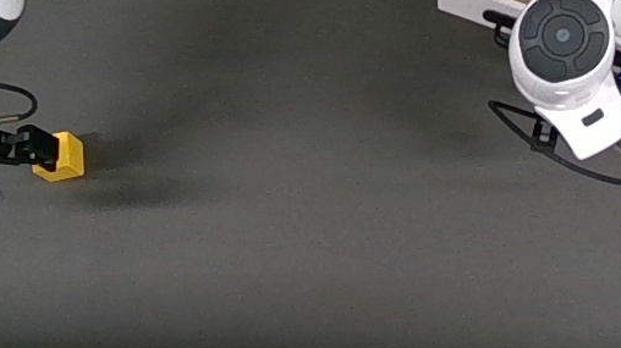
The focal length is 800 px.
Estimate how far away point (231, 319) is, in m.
1.017
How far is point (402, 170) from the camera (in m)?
1.077
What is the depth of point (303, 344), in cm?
100.1
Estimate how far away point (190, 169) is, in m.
1.087
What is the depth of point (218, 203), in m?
1.070
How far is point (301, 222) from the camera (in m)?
1.056
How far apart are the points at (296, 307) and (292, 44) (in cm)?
36.8
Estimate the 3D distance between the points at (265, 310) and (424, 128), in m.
0.318
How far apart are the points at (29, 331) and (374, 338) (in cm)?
43.9
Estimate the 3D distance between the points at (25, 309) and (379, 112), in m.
0.524
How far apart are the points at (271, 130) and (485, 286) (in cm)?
35.7
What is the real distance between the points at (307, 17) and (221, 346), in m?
0.465
